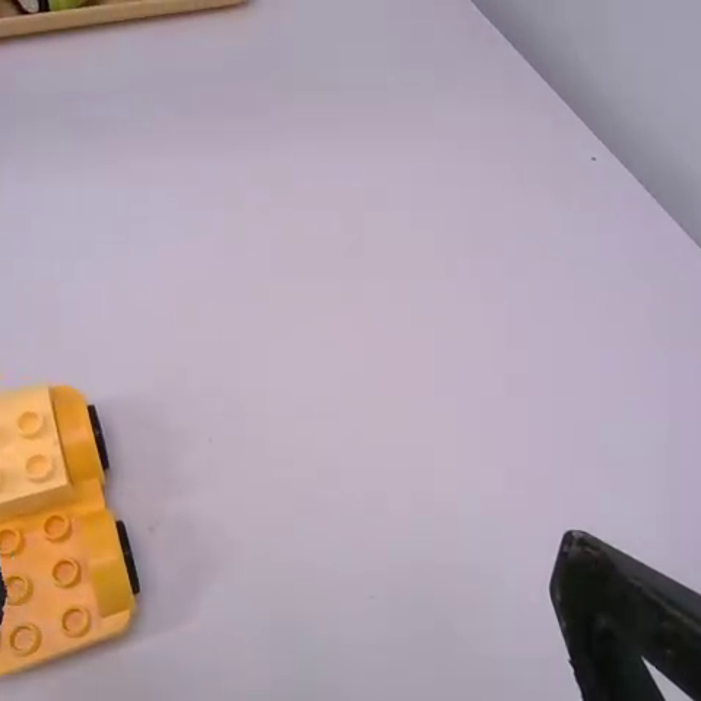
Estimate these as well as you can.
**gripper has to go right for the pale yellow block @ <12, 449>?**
No

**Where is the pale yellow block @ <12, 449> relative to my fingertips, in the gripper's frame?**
Left 8.8 centimetres; down 3.8 centimetres; forward 8.8 centimetres

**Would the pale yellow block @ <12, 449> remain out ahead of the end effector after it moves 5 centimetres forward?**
Yes

